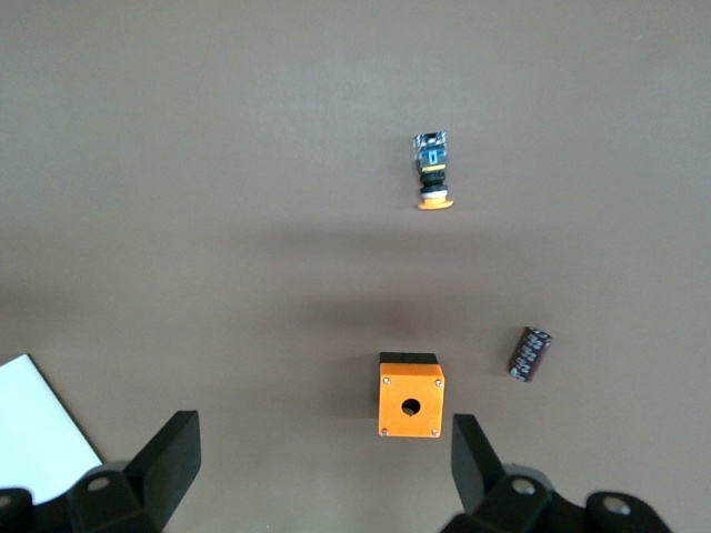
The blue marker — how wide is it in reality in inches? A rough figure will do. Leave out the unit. no blue marker in view
